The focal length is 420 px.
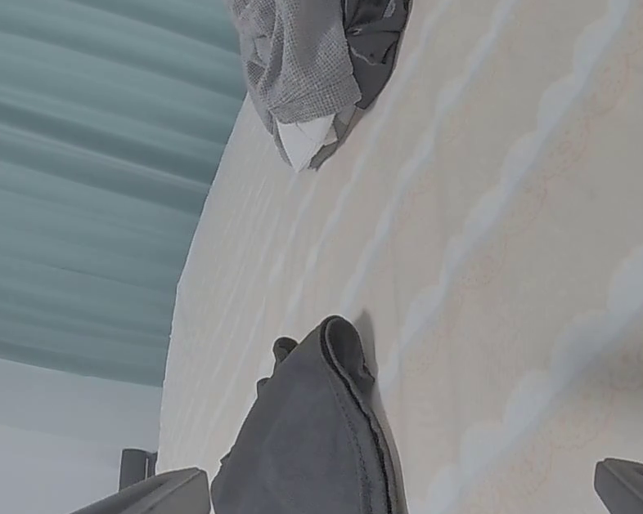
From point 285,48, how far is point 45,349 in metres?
2.712

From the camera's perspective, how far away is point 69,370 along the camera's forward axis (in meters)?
2.498

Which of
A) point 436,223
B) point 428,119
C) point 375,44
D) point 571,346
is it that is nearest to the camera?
point 571,346

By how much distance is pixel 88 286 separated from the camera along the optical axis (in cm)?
211.3

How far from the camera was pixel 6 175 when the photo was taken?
5.385 feet

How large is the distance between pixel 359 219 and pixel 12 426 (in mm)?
2797

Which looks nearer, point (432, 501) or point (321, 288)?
point (432, 501)

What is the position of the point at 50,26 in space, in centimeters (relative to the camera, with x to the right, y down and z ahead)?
(-99.0, -80.5, 129.6)

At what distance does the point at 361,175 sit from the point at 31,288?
2346 mm

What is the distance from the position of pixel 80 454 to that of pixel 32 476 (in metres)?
0.390

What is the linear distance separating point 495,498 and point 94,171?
76.10 inches

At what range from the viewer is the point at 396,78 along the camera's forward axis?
293 mm

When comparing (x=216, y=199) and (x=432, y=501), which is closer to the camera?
(x=432, y=501)

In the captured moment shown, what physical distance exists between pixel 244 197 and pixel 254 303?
0.974 feet

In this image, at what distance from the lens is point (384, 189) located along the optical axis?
269 mm

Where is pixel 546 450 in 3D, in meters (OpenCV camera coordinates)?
(0.072, 0.064, 0.118)

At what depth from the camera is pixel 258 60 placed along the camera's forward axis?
1.348 feet

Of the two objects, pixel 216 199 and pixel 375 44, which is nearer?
pixel 375 44

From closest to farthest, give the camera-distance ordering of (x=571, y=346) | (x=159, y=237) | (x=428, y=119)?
(x=571, y=346)
(x=428, y=119)
(x=159, y=237)

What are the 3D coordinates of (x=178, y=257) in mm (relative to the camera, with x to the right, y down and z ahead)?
(-702, 0, 2069)

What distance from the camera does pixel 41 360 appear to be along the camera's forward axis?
2.402m

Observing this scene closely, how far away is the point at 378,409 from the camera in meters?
0.216

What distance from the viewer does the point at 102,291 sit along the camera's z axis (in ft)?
7.052
